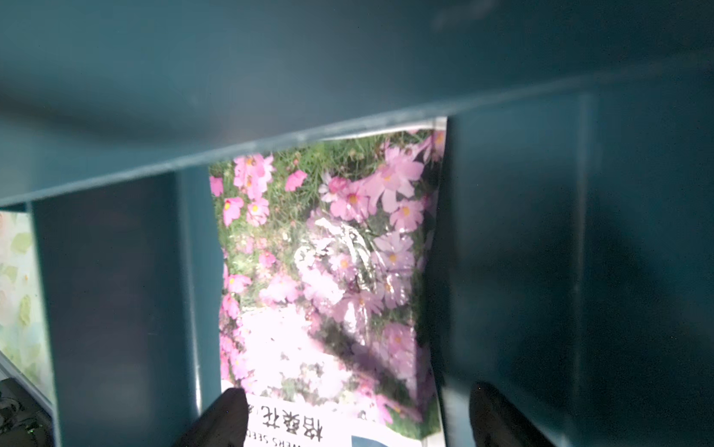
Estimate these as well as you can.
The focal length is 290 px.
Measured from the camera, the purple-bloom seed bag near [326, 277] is 11 cm away.
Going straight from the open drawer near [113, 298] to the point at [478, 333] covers 15 cm.
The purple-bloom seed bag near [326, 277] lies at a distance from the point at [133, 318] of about 9 cm.
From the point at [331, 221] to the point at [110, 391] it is 11 cm.
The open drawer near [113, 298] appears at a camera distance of 12 cm.
